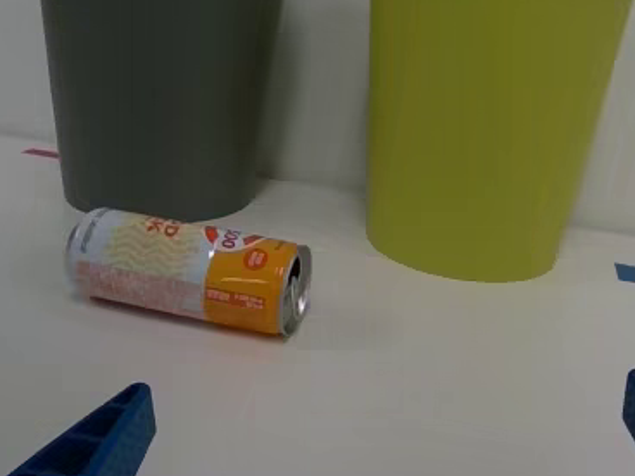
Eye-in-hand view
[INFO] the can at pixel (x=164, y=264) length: 142 mm
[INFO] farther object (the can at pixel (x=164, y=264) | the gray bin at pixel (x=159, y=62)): the gray bin
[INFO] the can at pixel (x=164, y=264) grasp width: 50 mm
